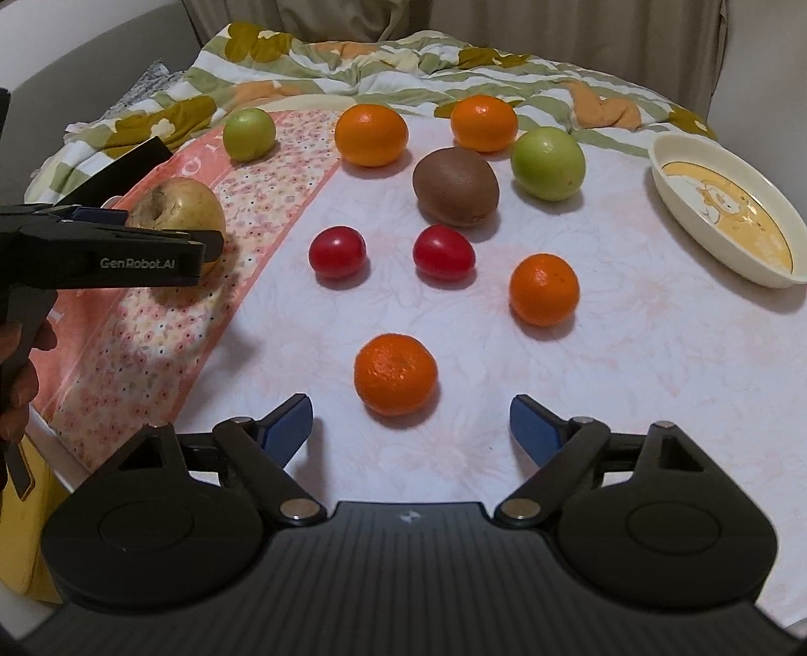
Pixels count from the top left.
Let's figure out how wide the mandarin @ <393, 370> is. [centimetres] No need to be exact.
3
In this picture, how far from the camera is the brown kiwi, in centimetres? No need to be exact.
22
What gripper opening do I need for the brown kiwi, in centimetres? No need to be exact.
5
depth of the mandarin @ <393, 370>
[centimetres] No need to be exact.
15
